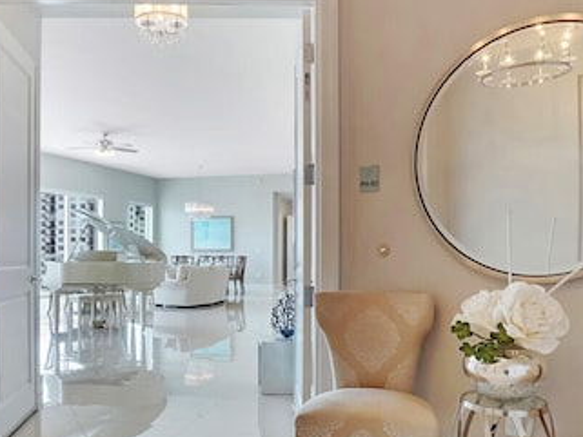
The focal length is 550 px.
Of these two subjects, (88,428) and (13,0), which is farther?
(88,428)

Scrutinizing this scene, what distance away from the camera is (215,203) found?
1421 cm

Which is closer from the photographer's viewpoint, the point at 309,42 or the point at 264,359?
the point at 309,42

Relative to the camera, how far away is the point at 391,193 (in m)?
2.59

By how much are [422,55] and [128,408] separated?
2.79 metres

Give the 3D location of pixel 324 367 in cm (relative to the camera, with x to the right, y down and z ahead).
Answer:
(15, 73, 268)

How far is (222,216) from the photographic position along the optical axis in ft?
46.5

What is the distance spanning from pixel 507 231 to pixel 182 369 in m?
3.35

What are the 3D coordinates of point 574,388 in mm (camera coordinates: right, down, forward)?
(1054, 649, 2139)

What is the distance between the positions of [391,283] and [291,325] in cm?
197

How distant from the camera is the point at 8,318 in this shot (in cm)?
284

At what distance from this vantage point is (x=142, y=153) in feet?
34.9

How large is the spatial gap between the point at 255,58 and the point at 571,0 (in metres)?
3.41

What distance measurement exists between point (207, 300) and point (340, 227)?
7665 millimetres

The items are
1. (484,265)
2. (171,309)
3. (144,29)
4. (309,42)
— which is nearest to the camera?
(484,265)

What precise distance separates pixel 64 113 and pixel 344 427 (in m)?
6.62

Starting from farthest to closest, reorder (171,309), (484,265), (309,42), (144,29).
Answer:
(171,309) > (144,29) > (309,42) > (484,265)

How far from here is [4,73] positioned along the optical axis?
9.60 feet

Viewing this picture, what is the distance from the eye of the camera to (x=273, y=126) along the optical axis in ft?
27.3

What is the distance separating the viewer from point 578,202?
2.21 m

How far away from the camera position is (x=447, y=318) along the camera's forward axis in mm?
2430

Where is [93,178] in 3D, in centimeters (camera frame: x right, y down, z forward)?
(-430, -84, 1172)

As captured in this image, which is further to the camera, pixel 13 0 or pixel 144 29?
pixel 144 29
